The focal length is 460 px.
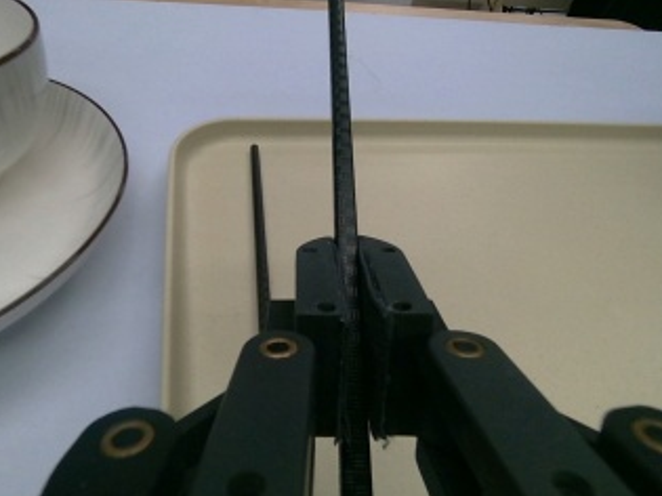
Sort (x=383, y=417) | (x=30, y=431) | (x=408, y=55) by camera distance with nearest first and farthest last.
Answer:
(x=383, y=417) < (x=30, y=431) < (x=408, y=55)

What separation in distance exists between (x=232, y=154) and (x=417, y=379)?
9.45 inches

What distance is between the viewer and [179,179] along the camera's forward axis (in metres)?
0.266

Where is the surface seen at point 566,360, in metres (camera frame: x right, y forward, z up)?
(0.101, 0.202, -0.048)

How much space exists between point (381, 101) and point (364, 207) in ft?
0.326

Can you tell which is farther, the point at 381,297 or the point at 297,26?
the point at 297,26

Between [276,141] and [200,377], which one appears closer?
[200,377]

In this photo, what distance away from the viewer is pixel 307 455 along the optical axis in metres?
0.052

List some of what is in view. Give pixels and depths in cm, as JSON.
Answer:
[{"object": "black chopstick", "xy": [341, 125], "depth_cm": 12.7}]

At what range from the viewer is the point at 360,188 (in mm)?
253

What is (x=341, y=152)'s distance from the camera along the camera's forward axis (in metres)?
0.123

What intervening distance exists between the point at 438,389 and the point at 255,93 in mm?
316

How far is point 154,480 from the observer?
0.161 ft

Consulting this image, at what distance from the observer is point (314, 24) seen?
16.64 inches

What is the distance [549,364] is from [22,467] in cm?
21.4

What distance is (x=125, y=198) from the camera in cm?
27.3

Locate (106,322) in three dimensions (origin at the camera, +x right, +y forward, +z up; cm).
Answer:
(-10.3, 20.2, -3.4)

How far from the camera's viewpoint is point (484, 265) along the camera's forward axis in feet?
0.747
